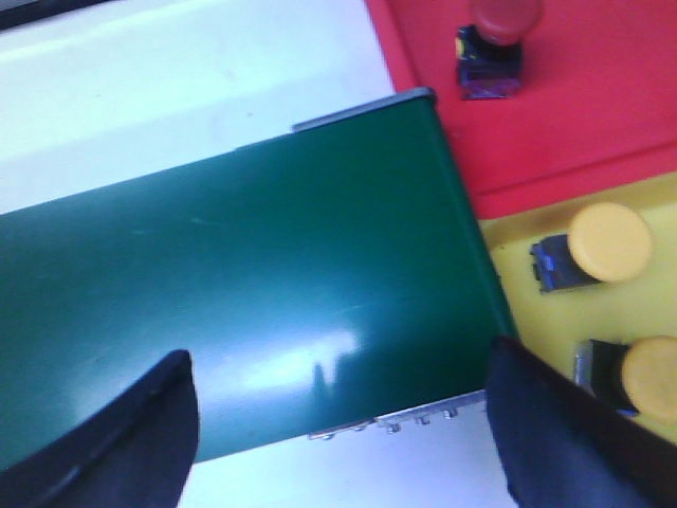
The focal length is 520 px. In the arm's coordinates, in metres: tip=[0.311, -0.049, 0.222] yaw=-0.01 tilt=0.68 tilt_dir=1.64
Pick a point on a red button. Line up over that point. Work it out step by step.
Red button: pixel (504, 21)
Where the gripper would land: (366, 398)
Gap right in the image ~ 0.079 m
Gap up in the image ~ 0.187 m
Image right, in the arm's axes = (cos(yaw), sin(yaw)) = (cos(-0.01), sin(-0.01)) = (1.000, -0.010)
Image up, in the arm's axes = (-sin(yaw), cos(yaw)) = (0.010, 1.000)
Move = gap right * image right + gap up * image up = 0.079 * (1.000, -0.010) + 0.187 * (0.010, 1.000) = (0.081, 0.186) m
Target = tip + move = (0.311, -0.049) + (0.081, 0.186) = (0.392, 0.137) m
Distance to move = sqrt(0.081**2 + 0.186**2) = 0.203 m
Lined up before moving (within 0.02 m)? 0.203 >= 0.02, so no
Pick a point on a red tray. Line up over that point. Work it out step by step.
Red tray: pixel (588, 126)
Where the gripper would land: (366, 398)
Gap right in the image ~ 0.146 m
Gap up in the image ~ 0.166 m
Image right, in the arm's axes = (cos(yaw), sin(yaw)) = (cos(-0.01), sin(-0.01)) = (1.000, -0.010)
Image up, in the arm's axes = (-sin(yaw), cos(yaw)) = (0.010, 1.000)
Move = gap right * image right + gap up * image up = 0.146 * (1.000, -0.010) + 0.166 * (0.010, 1.000) = (0.148, 0.165) m
Target = tip + move = (0.311, -0.049) + (0.148, 0.165) = (0.459, 0.116) m
Distance to move = sqrt(0.148**2 + 0.165**2) = 0.222 m
Lined up before moving (within 0.02 m)? 0.222 >= 0.02, so no
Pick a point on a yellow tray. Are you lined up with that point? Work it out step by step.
Yellow tray: pixel (633, 309)
Where the gripper would land: (366, 398)
Gap right in the image ~ 0.158 m
Gap up in the image ~ 0.050 m
Image right, in the arm's axes = (cos(yaw), sin(yaw)) = (cos(-0.01), sin(-0.01)) = (1.000, -0.010)
Image up, in the arm's axes = (-sin(yaw), cos(yaw)) = (0.010, 1.000)
Move = gap right * image right + gap up * image up = 0.158 * (1.000, -0.010) + 0.050 * (0.010, 1.000) = (0.159, 0.048) m
Target = tip + move = (0.311, -0.049) + (0.159, 0.048) = (0.470, -0.001) m
Distance to move = sqrt(0.159**2 + 0.048**2) = 0.166 m
Lined up (within 0.02 m)? 0.166 >= 0.02, so no
